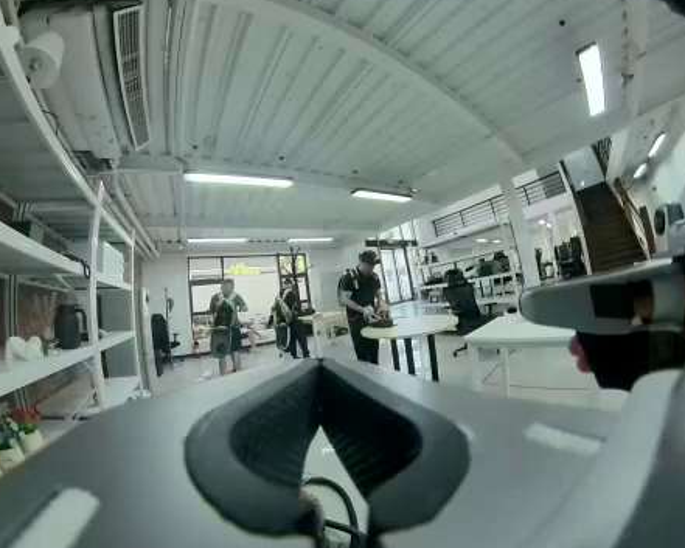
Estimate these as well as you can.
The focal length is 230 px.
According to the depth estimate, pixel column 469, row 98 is 6 feet from the camera.
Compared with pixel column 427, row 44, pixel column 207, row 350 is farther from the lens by 11 feet.
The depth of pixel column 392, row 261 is 19 feet.
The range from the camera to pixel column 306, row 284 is 18 feet.
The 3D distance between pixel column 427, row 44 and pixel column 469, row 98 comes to 3 feet.
